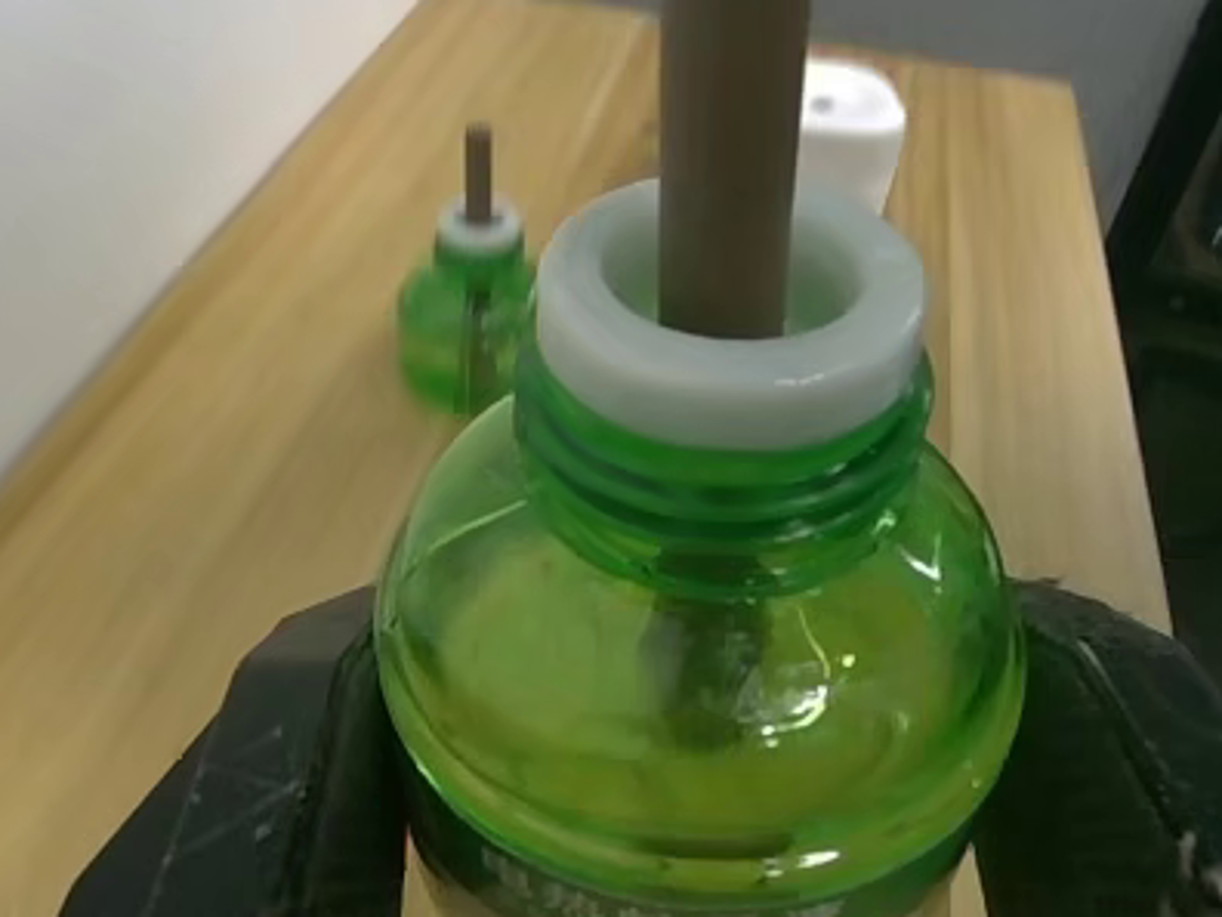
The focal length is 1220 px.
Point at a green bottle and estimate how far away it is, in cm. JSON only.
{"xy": [705, 637], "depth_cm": 6.9}
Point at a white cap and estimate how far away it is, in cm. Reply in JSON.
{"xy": [794, 390], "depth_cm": 6.1}
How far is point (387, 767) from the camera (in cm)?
8.0
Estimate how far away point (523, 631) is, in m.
0.072
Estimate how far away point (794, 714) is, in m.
0.070
